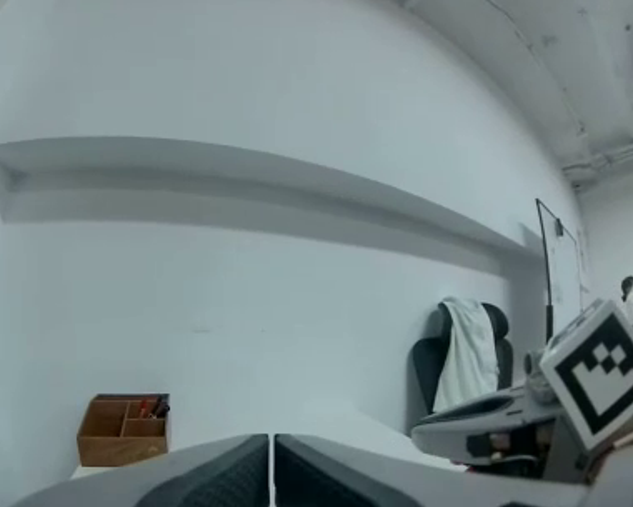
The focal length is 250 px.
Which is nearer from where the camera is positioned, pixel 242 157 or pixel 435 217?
pixel 242 157

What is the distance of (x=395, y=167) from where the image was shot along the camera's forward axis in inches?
32.49

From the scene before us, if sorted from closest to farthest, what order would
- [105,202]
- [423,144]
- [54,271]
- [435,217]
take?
[54,271]
[105,202]
[423,144]
[435,217]

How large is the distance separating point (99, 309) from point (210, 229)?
14.58 inches

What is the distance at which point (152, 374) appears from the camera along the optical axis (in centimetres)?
49.8

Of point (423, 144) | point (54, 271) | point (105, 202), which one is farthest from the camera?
point (423, 144)

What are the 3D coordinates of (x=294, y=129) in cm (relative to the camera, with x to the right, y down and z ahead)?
(-5.2, -33.7, 66.9)

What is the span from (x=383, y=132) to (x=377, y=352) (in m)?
0.747

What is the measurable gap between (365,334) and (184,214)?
69.2 cm

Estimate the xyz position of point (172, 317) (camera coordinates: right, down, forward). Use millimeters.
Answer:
(-369, 157, 560)

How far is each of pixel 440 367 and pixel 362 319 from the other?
38.3cm

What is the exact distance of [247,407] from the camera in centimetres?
59.6

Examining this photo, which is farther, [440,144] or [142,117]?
[440,144]

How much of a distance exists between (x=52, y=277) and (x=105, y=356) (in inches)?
10.07

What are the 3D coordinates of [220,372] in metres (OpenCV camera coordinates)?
(-0.252, 0.317, 0.586)

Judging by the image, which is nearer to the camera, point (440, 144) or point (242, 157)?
point (242, 157)

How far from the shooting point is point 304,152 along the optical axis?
0.666 meters

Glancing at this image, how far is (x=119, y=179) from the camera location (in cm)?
56.9

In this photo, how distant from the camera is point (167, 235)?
60.3 centimetres

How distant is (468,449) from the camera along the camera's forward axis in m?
0.150

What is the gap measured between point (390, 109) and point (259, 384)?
1.024 metres

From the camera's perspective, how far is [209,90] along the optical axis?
0.581 meters

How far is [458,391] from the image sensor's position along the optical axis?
2.618 feet
